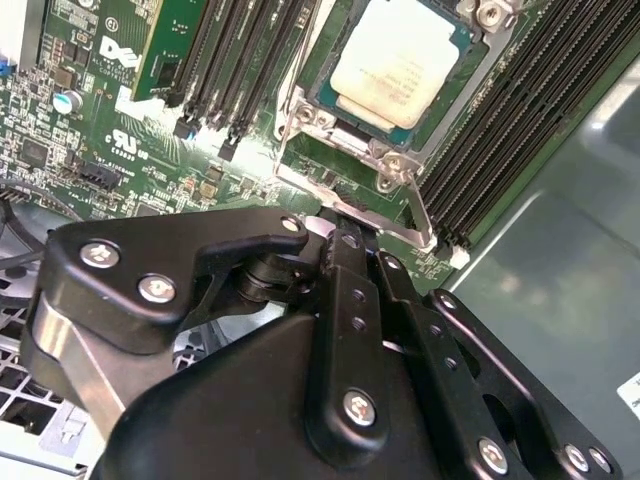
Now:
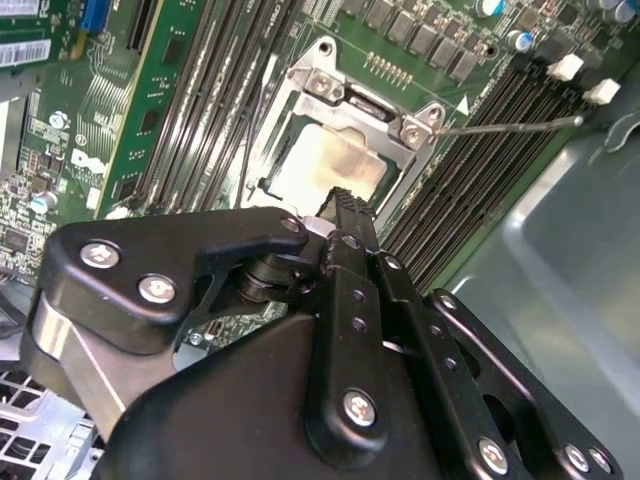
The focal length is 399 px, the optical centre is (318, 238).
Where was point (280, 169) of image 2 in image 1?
[338, 56]
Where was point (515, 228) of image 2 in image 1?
[596, 131]
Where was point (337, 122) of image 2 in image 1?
out of view
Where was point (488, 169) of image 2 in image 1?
[570, 60]
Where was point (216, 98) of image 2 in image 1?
out of view
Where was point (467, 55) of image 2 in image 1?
out of view
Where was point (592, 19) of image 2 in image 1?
out of view
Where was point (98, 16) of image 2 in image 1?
out of view
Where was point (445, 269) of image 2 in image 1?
[511, 187]
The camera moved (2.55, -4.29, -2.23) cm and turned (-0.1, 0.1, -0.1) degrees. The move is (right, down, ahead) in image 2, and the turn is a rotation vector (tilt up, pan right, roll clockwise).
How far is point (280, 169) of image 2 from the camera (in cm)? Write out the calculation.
In image 1: (338, 56)
Lens distortion: small
Corrected for the turn = (338, 56) rotated by (0.1, -0.1, 0.1) degrees = (338, 55)
Disparity in y = 55 - 169 = -114 px
Pixels from centre = 55 - 238 = -183 px
Depth = (focal length * move down - pixels from centre * move ahead) / disparity = (399 * (-4.29) - (-183) * (-2.23)) / (-114) = (-1711.71 - 408.09) / (-114) = -2119.8 / (-114) = 18.6 cm
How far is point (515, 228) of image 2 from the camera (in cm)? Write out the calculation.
In image 1: (596, 131)
Lens distortion: small
Corrected for the turn = (596, 131) rotated by (0.1, -0.1, 0.1) degrees = (595, 131)
Disparity in y = 131 - 228 = -97 px
Pixels from centre = 131 - 238 = -107 px
Depth = (focal length * move down - pixels from centre * move ahead) / disparity = (399 * (-4.29) - (-107) * (-2.23)) / (-97) = (-1711.71 - 238.61) / (-97) = -1950.32 / (-97) = 20.1 cm
